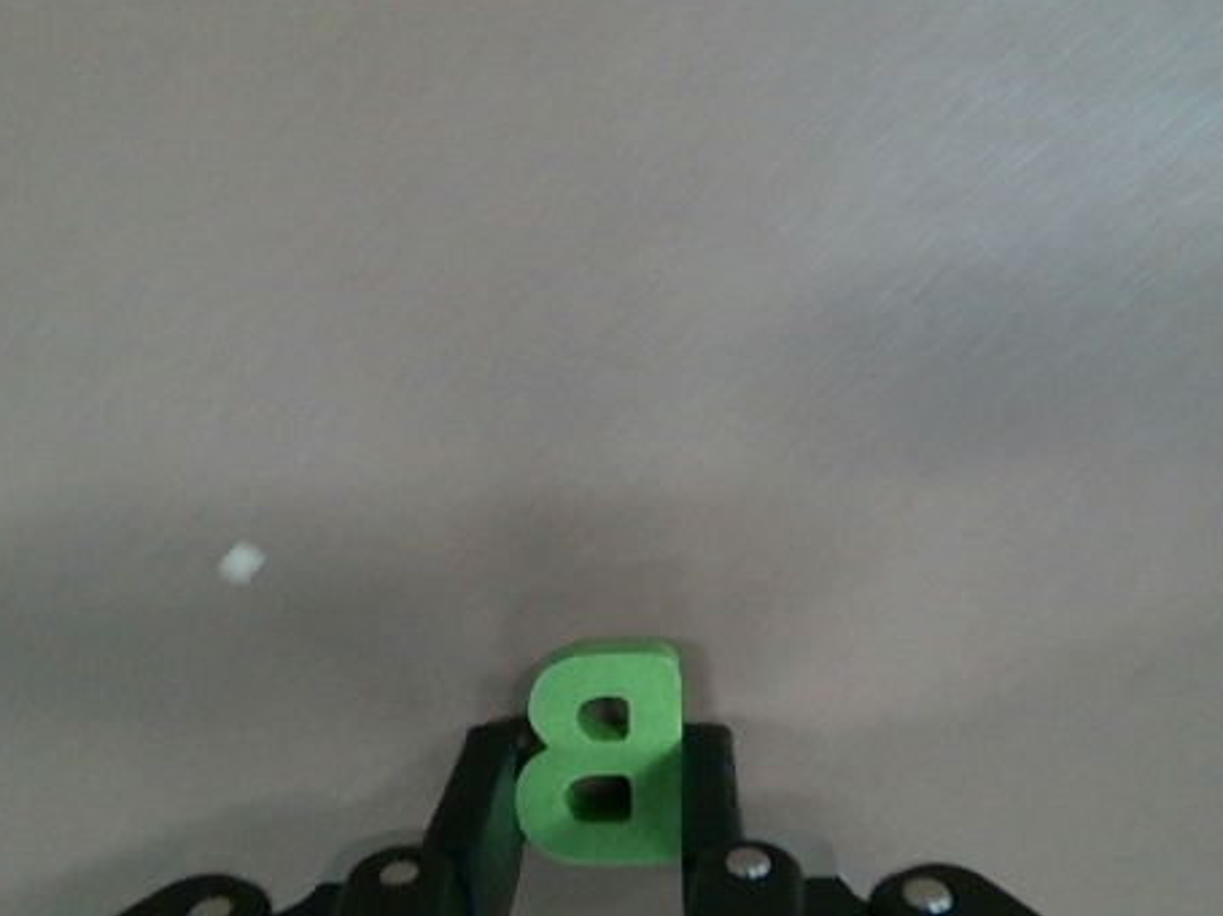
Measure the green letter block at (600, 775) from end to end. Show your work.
True size ≈ 3.1 cm
Edges: (600, 642), (600, 863)
Apparent size = 863 - 642 = 221 px
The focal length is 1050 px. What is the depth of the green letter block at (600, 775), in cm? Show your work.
Distance = focal length * true size / apparent size = 1050 * 3.1 / 221 = 14.7 cm
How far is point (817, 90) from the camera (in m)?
0.16
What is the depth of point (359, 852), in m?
0.16
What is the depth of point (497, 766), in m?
0.14
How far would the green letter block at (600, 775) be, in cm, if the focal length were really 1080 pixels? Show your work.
Distance = focal length * true size / apparent size = 1080 * 3.1 / 221 = 15.1 cm
